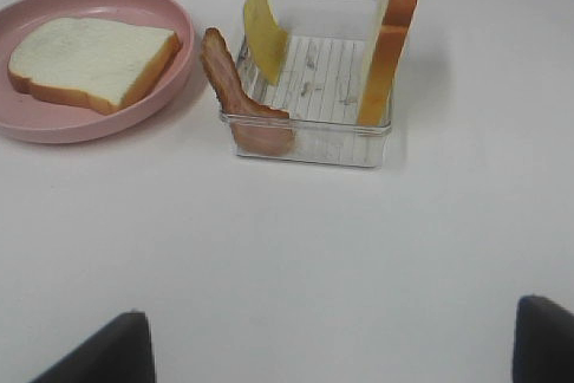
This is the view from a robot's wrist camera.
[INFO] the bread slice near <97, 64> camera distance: 512mm
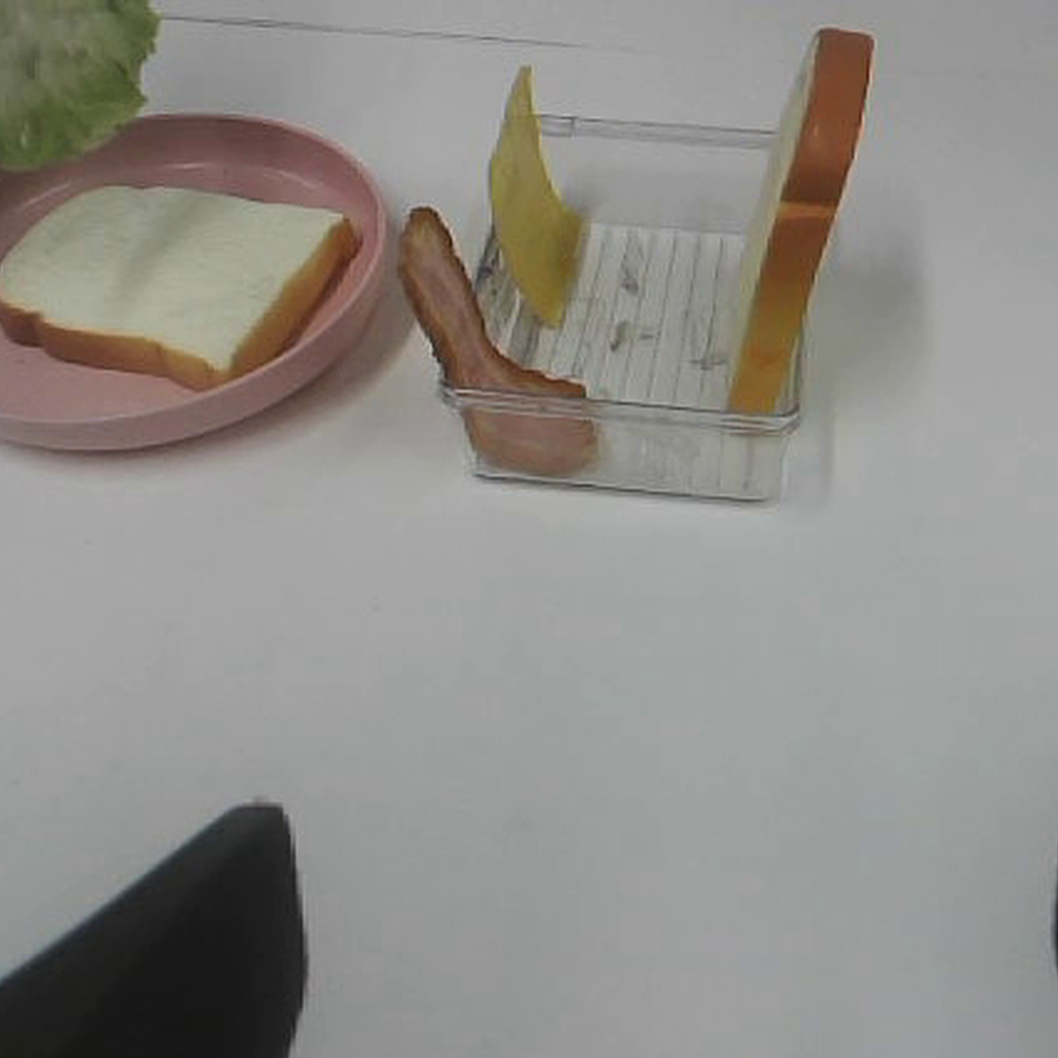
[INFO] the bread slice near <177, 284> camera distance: 512mm
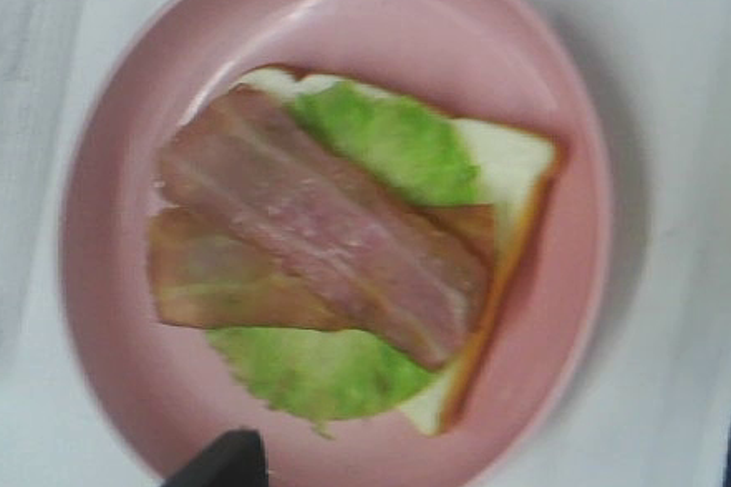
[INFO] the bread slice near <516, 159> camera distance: 273mm
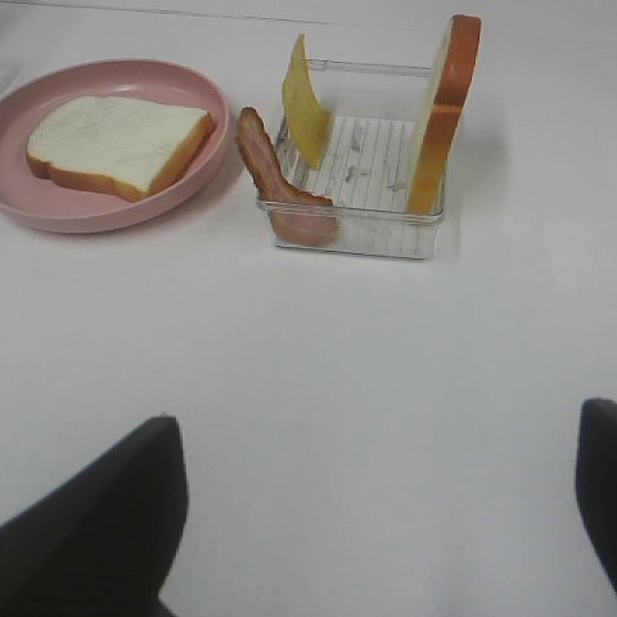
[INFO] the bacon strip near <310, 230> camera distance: 463mm
